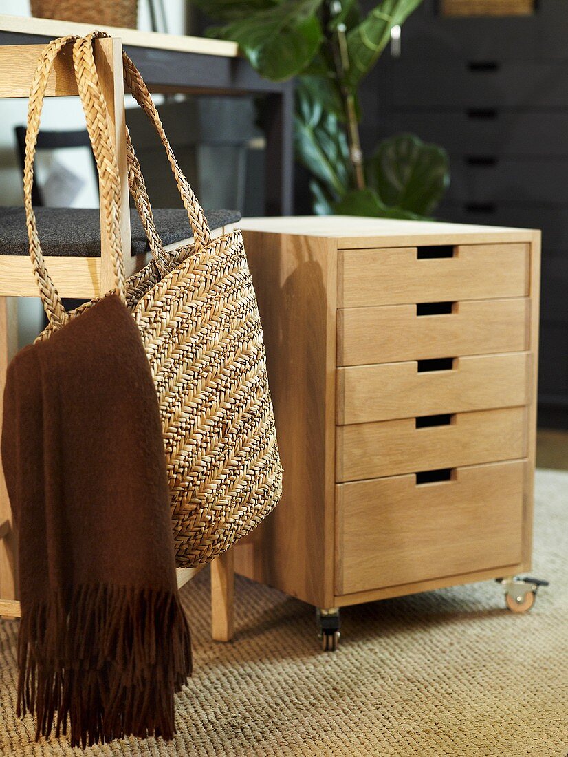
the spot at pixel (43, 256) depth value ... 1.94 m
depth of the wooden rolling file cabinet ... 2.33 m
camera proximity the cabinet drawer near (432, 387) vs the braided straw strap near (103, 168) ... the braided straw strap
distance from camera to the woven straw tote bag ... 1.90 m
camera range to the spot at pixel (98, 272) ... 1.94 m
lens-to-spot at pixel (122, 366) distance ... 1.80 m
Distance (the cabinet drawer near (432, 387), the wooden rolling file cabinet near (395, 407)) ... 0.07 m
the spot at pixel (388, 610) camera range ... 2.51 m
